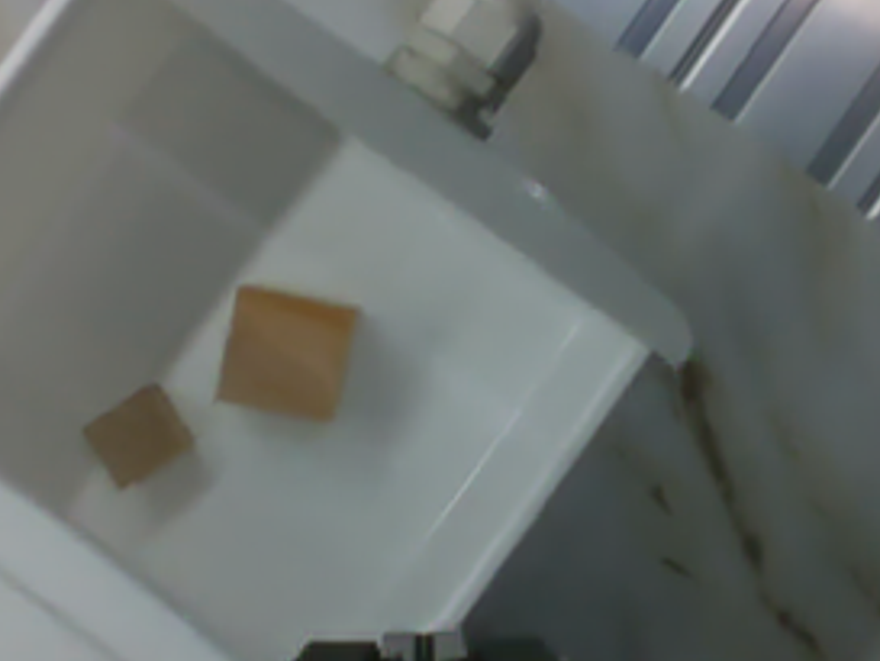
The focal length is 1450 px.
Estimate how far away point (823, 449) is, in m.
0.503
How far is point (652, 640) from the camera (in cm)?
50.3
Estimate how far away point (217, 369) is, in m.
0.395
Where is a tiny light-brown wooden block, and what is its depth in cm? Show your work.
Position in the image: (294, 333)
Edge pixels: (230, 342), (346, 367)
Span in pixels = √((346 − 230)² + (367 − 342)²) = 119 px
Actual span ≈ 3.0 cm
Distance = focal length × actual span ÷ span in pixels = 1450 × 3.0 ÷ 119 = 36.6 cm
